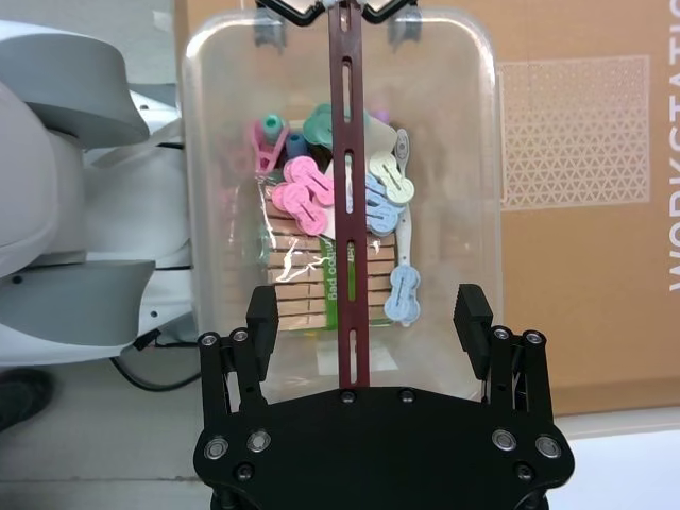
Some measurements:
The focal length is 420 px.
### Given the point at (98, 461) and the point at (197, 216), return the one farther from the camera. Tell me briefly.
It would be the point at (98, 461).

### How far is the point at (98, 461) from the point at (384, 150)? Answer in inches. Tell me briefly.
The distance is about 38.2 inches.

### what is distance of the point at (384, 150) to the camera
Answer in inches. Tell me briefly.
Its depth is about 14.5 inches.

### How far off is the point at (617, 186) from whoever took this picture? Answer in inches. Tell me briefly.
About 16.8 inches.

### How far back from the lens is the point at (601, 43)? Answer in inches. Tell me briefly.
Around 16.4 inches.

